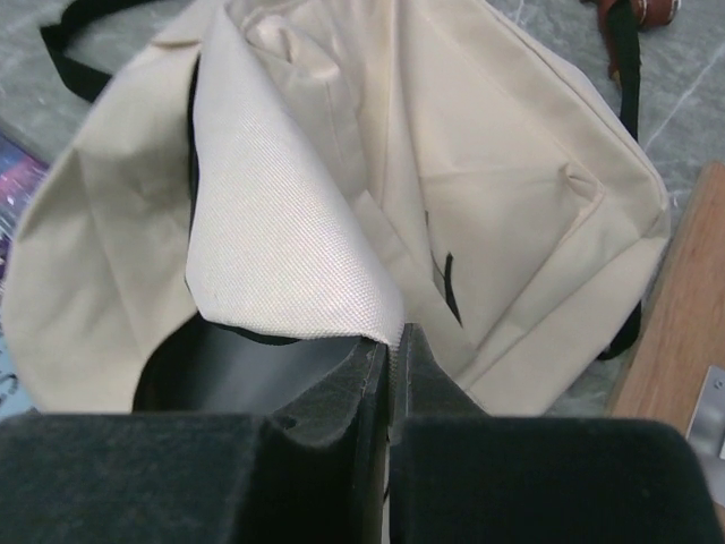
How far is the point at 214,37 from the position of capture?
226 millimetres

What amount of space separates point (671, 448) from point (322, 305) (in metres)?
0.118

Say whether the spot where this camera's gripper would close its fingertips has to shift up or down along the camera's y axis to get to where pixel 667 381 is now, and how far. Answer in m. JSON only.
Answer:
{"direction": "down", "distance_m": 0.071}

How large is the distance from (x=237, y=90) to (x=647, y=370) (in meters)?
0.360

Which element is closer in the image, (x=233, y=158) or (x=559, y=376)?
(x=233, y=158)

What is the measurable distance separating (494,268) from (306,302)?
217 millimetres

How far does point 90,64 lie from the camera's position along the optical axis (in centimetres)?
38.7

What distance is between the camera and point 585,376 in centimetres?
38.1

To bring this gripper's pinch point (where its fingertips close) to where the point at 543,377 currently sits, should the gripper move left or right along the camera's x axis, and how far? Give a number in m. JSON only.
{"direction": "right", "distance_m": 0.124}

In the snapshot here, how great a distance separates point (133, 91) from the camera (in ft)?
0.901

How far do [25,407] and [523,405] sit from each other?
321 mm

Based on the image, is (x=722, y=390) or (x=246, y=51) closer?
(x=246, y=51)

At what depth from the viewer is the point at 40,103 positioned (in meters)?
0.381

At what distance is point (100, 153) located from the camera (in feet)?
0.932

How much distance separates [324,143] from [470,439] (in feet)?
0.989

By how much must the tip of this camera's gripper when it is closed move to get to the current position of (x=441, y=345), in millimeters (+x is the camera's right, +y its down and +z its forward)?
(43, 31, 178)

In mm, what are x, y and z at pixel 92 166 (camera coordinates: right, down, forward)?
(-149, -59, 289)

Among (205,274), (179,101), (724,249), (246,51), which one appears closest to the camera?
(205,274)

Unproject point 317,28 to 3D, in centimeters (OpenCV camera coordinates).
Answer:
(-3.0, -16.7, 34.2)

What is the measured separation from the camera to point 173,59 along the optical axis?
27.4cm

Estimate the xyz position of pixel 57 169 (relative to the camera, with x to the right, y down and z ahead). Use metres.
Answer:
(-0.167, -0.057, 0.288)

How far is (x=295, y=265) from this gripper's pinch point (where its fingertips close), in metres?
0.037

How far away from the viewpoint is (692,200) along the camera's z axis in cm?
40.2

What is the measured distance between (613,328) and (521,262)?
0.093m

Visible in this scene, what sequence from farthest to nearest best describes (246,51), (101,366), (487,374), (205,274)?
(487,374)
(101,366)
(246,51)
(205,274)

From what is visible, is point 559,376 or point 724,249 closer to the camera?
point 559,376

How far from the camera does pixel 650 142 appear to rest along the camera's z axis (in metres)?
0.416
